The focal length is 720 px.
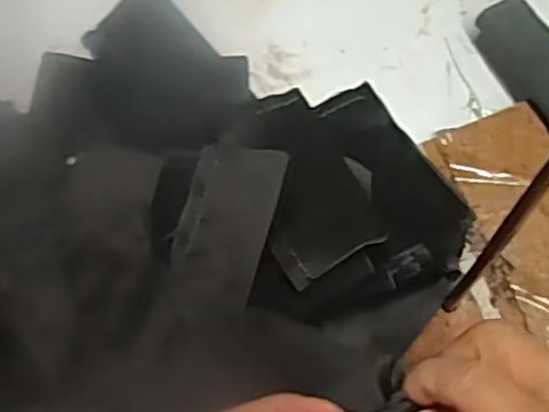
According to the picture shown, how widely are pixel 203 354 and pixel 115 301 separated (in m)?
0.056

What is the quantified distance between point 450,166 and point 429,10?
4.02 inches

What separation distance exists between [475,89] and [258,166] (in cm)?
14.5

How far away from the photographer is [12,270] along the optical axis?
390 mm

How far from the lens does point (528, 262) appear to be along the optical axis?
0.377 metres

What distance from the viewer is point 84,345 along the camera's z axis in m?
0.363

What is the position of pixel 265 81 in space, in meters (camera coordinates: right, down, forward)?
(-0.002, -0.068, 0.429)

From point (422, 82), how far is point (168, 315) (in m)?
0.199

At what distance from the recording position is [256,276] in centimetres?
34.4

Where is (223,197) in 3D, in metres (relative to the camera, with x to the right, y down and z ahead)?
(-0.024, -0.002, 0.372)

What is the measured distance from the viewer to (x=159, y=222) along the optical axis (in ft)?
1.241

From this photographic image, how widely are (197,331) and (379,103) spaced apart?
0.169 meters

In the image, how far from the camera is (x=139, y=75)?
431 millimetres

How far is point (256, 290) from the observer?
341 millimetres

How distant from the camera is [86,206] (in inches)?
15.52

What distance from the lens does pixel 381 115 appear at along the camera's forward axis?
1.347 feet

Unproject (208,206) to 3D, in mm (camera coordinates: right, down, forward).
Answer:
(-31, 3, 375)
